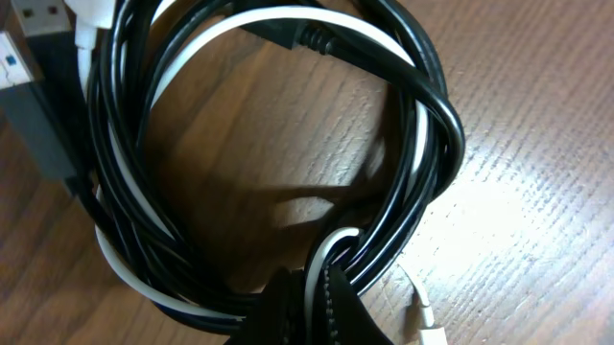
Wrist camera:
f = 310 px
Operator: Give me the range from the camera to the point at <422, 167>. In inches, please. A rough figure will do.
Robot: The camera is 4 in from the point at <422, 167>.
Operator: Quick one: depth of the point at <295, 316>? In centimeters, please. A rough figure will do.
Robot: Approximately 8 cm.
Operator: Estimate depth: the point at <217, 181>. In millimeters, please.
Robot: Roughly 108 mm.
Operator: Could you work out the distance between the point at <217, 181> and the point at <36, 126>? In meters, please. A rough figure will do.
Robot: Straight line: 0.05 m.
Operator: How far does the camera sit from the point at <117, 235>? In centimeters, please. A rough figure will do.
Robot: The point at <117, 235> sits about 10 cm away.
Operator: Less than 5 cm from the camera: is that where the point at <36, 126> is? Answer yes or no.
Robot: No
